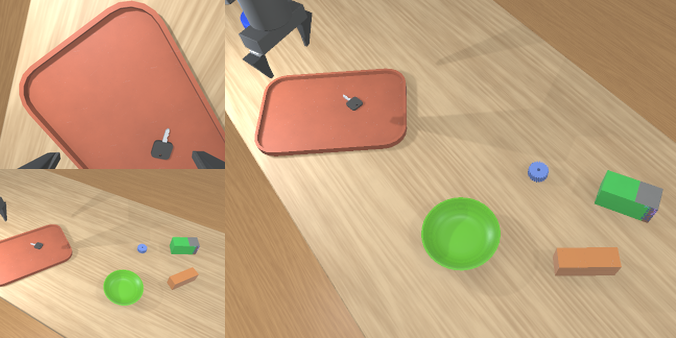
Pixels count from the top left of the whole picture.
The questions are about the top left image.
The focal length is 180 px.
Question: How far is the fingertip position from the tray near (127,111)?
Answer: 12.2 cm

